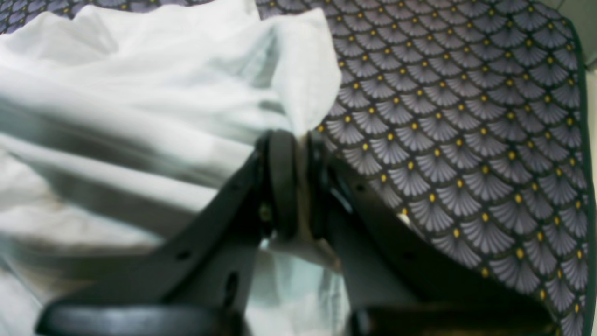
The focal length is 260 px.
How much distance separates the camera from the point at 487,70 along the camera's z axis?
25.2 centimetres

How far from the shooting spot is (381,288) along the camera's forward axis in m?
0.062

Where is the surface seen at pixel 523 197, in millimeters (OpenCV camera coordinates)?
(172, 22, 194)

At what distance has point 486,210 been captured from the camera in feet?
0.626

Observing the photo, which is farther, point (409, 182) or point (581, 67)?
point (581, 67)

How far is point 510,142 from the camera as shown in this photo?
0.704ft

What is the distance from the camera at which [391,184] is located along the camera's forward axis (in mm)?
196

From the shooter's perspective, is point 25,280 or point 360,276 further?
point 25,280

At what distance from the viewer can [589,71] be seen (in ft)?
0.818

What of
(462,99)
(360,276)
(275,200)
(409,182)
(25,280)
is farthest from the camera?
(462,99)

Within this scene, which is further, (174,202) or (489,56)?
(489,56)

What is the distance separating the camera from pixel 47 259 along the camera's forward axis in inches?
5.53

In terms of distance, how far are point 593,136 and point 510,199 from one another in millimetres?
119

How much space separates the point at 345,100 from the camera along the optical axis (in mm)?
226

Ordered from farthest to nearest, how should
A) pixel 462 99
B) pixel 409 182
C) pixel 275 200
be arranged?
pixel 462 99, pixel 409 182, pixel 275 200

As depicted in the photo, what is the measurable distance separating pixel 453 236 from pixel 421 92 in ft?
0.429

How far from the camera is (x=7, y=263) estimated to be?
0.456ft

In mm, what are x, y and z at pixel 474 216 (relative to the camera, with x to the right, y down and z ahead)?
(130, 35, 189)

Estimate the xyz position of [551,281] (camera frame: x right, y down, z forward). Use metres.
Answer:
(0.172, 0.077, 0.171)

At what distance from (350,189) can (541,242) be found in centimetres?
19.4

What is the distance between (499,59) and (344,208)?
28.5 cm

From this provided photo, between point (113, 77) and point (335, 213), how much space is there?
0.180 metres

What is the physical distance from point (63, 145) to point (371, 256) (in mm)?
192
